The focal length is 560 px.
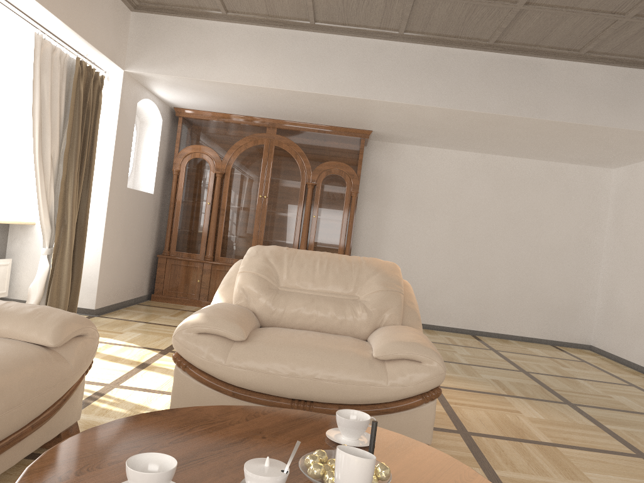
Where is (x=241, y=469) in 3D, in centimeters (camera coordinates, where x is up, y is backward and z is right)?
(-56, -136, -20)

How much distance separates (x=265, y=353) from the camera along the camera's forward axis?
261 centimetres

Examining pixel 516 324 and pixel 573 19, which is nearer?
pixel 573 19

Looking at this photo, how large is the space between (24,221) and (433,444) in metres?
4.17

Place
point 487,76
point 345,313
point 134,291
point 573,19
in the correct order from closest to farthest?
point 345,313 → point 573,19 → point 487,76 → point 134,291

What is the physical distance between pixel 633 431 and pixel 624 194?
3.96m

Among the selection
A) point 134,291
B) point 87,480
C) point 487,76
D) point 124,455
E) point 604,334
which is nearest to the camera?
point 87,480

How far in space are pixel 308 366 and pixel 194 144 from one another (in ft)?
15.1

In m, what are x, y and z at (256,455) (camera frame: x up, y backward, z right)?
(-0.56, -1.46, -0.17)

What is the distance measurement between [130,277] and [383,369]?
13.6 feet

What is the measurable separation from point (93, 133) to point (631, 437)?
4731mm

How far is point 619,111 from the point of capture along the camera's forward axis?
5.05m

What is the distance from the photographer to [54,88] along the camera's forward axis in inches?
172

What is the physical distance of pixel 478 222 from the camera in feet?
23.2

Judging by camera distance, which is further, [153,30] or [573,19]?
[153,30]

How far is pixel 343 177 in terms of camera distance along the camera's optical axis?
21.5 ft

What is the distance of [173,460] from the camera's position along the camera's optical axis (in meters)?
1.20

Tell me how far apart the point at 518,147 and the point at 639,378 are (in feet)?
9.02

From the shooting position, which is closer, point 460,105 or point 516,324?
point 460,105

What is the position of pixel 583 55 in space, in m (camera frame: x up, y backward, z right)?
(1.65, -4.96, 2.33)

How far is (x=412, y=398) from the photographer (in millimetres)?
2598

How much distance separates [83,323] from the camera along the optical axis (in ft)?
7.46

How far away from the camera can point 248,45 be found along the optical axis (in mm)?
5150
